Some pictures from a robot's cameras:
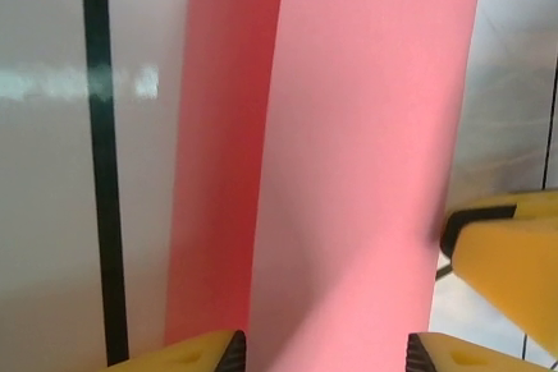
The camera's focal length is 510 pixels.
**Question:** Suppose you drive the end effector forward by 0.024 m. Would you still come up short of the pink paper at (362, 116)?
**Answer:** Yes.

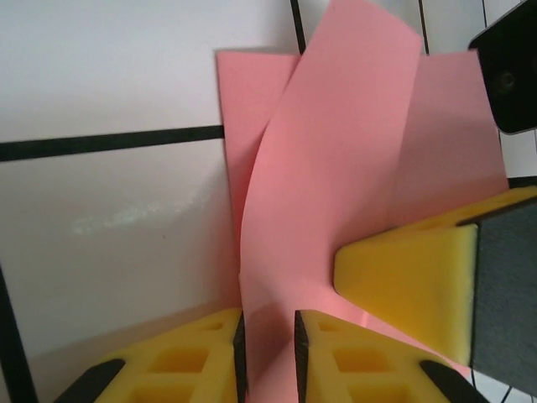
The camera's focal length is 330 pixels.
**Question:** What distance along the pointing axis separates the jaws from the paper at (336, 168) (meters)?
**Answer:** Approximately 0.04 m.

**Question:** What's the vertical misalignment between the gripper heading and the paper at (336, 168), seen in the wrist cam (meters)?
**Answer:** 0.03 m up.

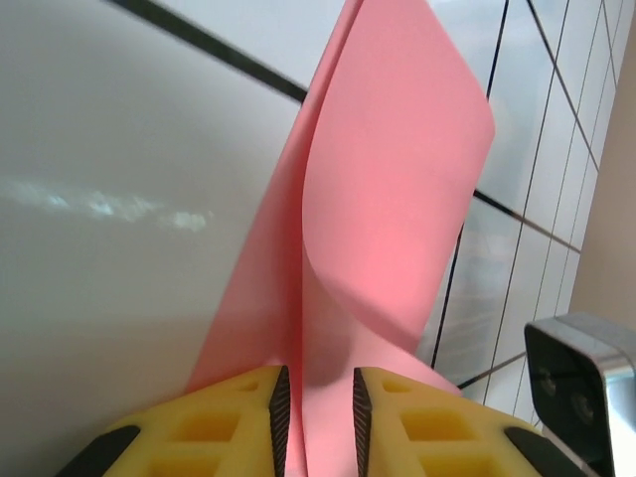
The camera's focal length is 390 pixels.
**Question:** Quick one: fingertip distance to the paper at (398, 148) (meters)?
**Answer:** Approximately 0.08 m.

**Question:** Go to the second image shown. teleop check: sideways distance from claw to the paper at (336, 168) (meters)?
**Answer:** 0.02 m right.

